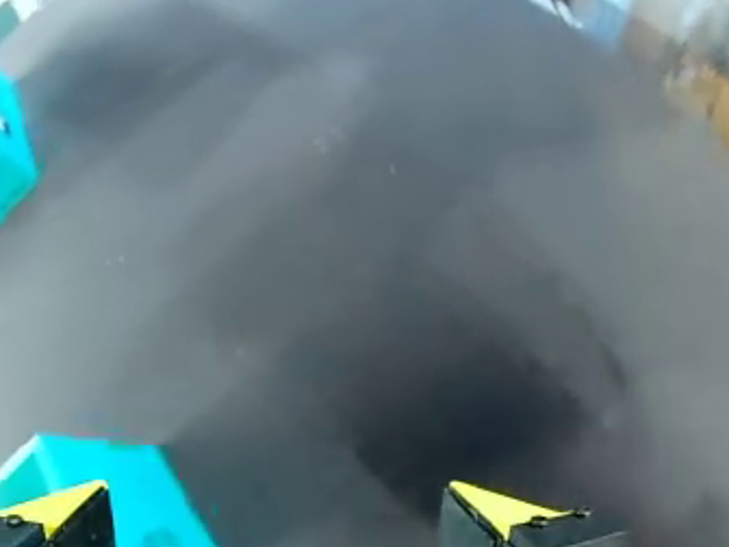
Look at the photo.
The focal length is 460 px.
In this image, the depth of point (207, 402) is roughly 35.9 cm.
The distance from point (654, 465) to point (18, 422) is 61.7 cm.
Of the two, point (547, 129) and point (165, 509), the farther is point (547, 129).
